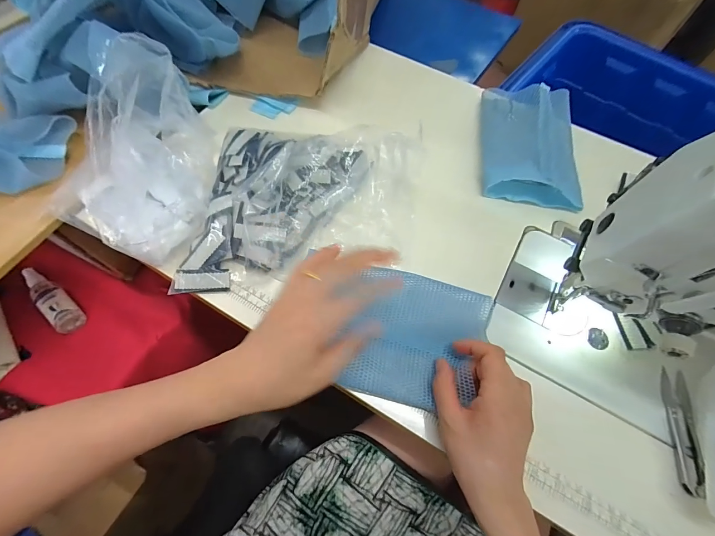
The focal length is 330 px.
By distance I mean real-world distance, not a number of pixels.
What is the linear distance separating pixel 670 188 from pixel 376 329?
22.7 centimetres

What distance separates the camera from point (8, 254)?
1.179 feet

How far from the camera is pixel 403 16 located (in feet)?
2.446

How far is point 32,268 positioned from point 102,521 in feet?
1.308

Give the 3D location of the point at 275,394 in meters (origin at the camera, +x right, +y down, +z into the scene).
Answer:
(-0.061, 0.093, 0.237)

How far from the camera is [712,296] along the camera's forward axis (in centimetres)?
19.9

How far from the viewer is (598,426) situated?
34.1 cm

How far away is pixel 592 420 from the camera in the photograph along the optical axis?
1.141 feet

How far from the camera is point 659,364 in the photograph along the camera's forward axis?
0.356 metres

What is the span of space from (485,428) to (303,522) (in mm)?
258

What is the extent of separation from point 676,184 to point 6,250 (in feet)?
2.045

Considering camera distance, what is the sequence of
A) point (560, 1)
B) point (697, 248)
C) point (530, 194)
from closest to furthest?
point (697, 248)
point (530, 194)
point (560, 1)

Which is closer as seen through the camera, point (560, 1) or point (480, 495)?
point (480, 495)

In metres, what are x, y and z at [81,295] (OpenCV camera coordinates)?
(-0.446, 0.044, 0.518)

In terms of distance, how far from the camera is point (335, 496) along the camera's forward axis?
0.395 meters

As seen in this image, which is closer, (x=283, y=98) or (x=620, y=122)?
(x=283, y=98)

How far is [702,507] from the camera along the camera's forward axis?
294mm

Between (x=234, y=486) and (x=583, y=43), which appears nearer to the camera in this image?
(x=234, y=486)

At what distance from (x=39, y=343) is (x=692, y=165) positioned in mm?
761

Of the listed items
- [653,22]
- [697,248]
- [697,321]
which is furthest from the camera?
[653,22]

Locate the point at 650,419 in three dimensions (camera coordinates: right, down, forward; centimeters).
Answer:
(29.7, 15.4, 33.8)

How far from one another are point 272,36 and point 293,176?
328mm

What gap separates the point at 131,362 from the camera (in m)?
0.464
